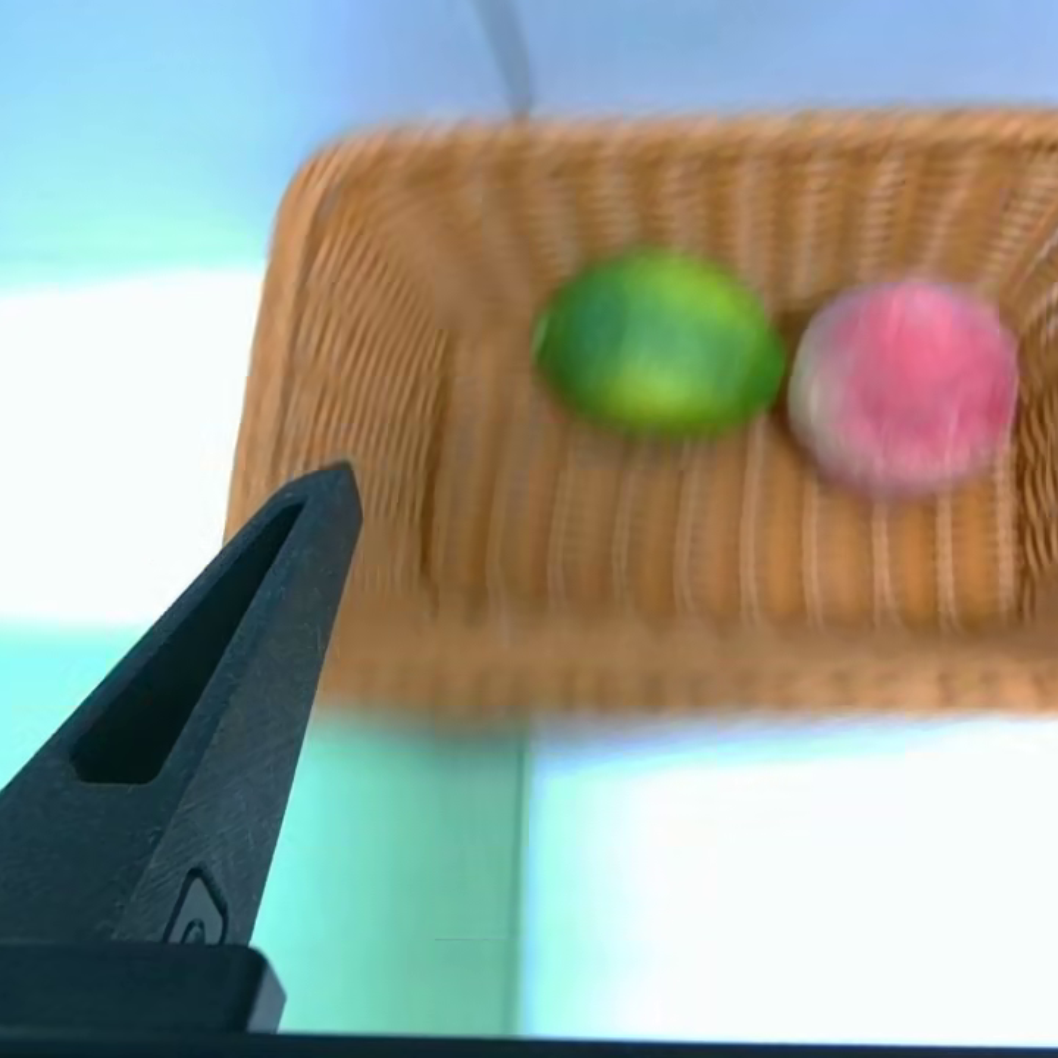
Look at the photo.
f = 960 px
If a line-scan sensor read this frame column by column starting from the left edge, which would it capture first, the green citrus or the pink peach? the green citrus
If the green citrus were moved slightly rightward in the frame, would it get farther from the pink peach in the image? no
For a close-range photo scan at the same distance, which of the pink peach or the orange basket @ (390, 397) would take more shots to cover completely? the orange basket
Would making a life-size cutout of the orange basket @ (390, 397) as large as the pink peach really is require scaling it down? yes
